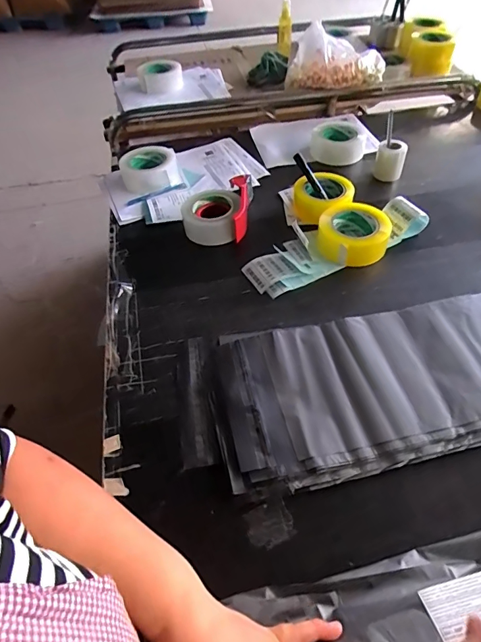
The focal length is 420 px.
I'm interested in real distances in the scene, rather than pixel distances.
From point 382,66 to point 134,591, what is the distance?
1.220m

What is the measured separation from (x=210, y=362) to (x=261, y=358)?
0.245 ft

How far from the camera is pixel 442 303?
65.7 cm

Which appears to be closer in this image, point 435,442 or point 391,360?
point 435,442

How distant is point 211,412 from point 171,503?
12.0 cm

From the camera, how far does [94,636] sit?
0.241 metres

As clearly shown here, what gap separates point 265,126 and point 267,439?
88.4cm

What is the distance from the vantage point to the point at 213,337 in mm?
637

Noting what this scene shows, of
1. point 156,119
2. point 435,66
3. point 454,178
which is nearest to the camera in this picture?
point 454,178

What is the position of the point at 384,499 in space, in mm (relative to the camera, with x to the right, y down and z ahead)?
(166, 207, 482)

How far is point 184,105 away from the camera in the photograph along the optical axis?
105.1cm

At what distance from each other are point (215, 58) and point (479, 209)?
86.2 cm

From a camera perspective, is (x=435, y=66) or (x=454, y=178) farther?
(x=435, y=66)

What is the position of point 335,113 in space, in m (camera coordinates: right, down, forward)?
(0.256, -0.559, 1.122)

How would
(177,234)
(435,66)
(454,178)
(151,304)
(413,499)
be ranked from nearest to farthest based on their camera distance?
(413,499) < (151,304) < (177,234) < (454,178) < (435,66)

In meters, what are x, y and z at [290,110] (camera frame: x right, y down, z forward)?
(0.132, -0.552, 1.094)

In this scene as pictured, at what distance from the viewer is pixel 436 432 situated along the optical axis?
0.519 m

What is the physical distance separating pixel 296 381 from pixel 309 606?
0.260 m

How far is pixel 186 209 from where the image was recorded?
80.7 centimetres

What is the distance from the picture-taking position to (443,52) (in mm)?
1175

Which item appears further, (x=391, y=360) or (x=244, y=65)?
(x=244, y=65)

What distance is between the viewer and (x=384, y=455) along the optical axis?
50.5 centimetres

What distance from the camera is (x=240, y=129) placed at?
1.169 metres
